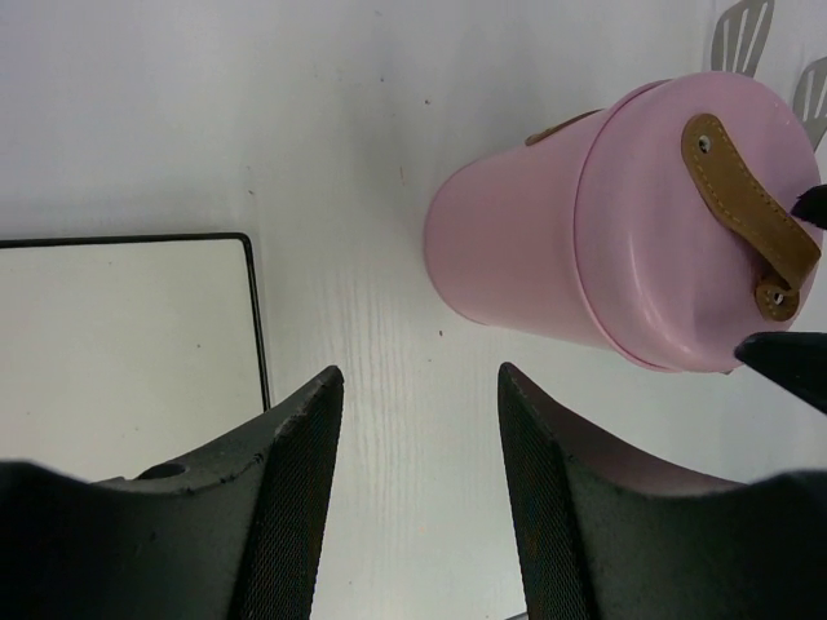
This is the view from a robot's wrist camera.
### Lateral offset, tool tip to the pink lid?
Right by 8.2 cm.

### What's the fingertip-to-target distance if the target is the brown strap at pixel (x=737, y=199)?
12.1 cm.

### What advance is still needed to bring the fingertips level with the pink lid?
3.2 cm.

